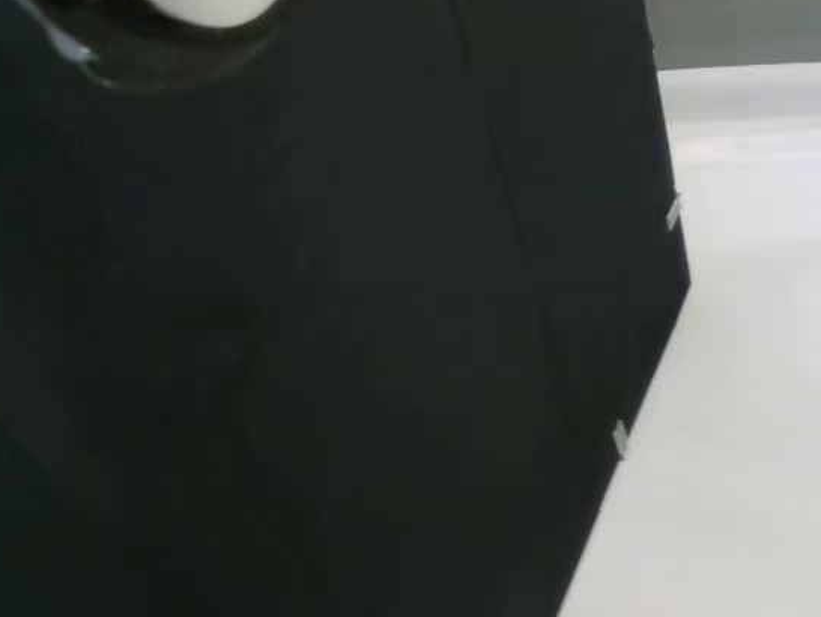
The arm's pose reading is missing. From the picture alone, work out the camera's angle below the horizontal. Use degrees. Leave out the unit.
32
